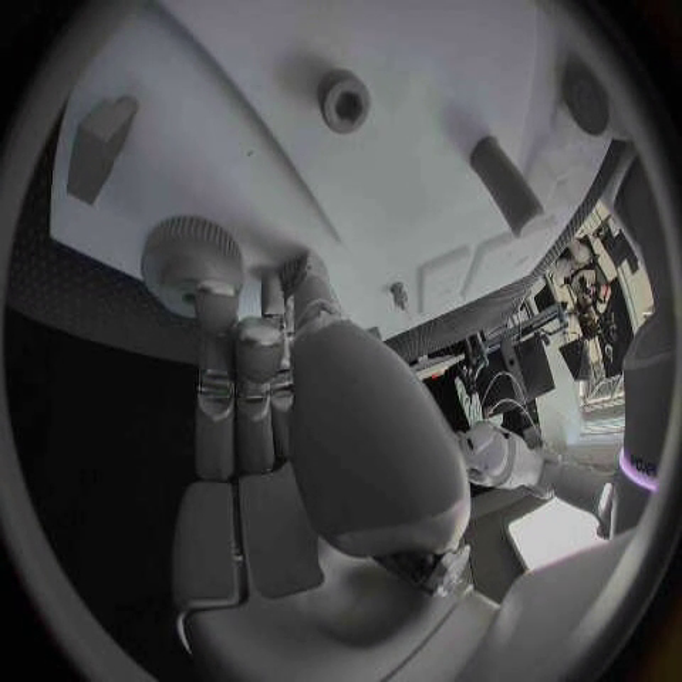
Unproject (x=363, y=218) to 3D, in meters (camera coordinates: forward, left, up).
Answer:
(0.093, -0.014, 0.052)

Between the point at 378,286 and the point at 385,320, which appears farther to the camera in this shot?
the point at 385,320

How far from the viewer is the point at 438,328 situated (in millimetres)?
382

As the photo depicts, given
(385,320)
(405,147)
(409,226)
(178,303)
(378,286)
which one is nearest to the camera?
(405,147)

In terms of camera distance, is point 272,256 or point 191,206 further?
point 272,256

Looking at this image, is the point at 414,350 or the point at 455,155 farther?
the point at 414,350

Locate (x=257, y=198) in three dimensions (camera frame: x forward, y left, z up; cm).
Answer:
(7.6, 3.6, 5.3)

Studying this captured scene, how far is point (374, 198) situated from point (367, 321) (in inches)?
6.42

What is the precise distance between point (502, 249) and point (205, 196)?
24.1 cm

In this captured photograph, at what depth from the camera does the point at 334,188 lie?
73 mm

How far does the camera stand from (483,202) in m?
0.093

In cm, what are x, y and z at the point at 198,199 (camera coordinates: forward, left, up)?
(6.5, 6.2, 5.1)

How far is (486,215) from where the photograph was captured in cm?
10.4

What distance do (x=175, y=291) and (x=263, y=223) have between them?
5.5cm

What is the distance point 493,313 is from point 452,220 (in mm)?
448

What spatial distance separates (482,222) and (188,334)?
0.273 meters

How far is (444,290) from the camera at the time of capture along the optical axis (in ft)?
0.647

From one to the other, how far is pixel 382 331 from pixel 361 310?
0.303 feet

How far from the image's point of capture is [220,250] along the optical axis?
0.081 meters

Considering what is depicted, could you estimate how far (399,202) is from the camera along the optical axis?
0.089m

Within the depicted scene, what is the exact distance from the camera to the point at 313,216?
0.310 feet

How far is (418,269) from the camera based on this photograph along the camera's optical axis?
0.526 ft

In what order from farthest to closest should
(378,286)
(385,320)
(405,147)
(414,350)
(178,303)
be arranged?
(414,350), (385,320), (378,286), (178,303), (405,147)
